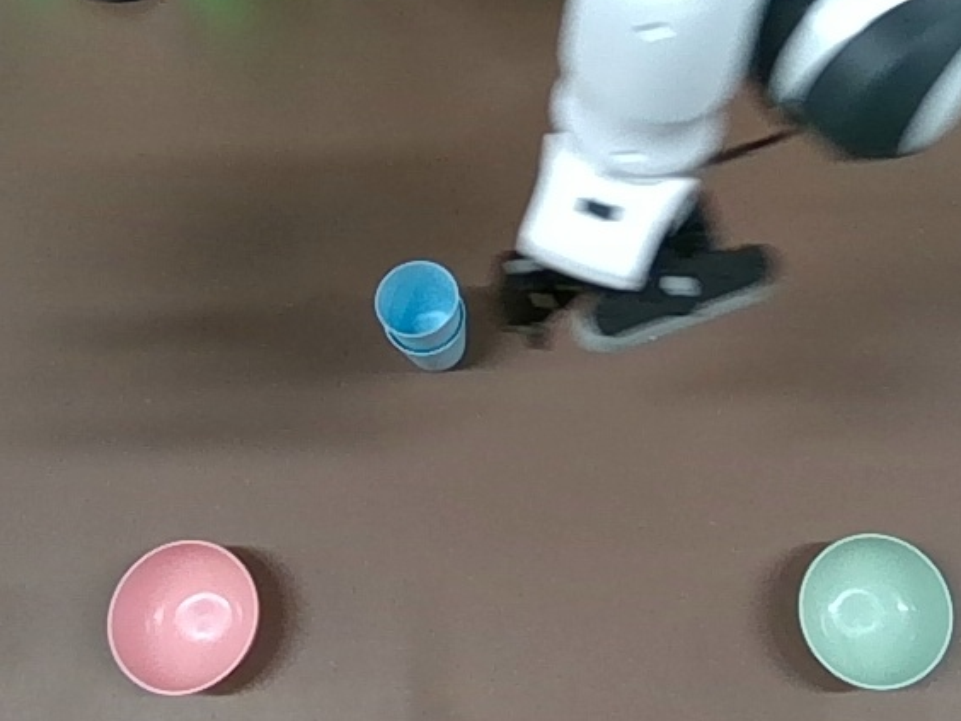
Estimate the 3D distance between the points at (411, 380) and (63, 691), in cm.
42.2
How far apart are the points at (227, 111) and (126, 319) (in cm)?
25.5
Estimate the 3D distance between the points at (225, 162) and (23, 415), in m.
0.329
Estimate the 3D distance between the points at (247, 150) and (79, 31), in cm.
26.2
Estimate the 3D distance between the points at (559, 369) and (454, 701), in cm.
32.8
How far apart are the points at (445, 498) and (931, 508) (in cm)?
46.0
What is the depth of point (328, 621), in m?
1.043
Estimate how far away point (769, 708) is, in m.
0.999
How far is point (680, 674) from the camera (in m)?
1.012
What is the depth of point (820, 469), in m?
1.068
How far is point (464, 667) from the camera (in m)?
1.019
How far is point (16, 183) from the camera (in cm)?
119.9
